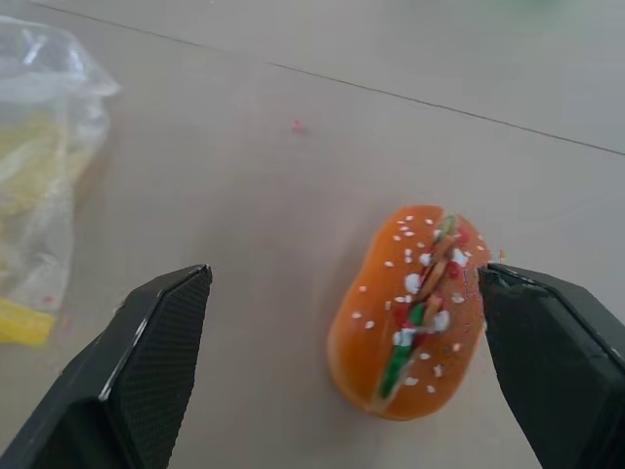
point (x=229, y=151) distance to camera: 7.5 in
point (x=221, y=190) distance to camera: 7.0 in
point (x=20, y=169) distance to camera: 6.5 in
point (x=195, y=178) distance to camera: 7.0 in
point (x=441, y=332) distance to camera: 5.0 in
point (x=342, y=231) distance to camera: 6.9 in
